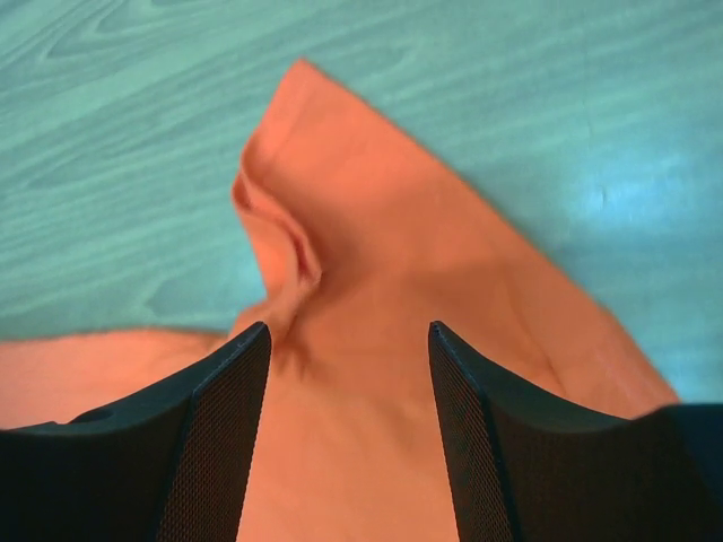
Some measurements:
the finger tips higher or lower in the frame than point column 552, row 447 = higher
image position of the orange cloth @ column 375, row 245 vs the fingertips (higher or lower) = higher
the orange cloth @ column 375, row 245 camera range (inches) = 8.8
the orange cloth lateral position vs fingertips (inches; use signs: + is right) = +0.5
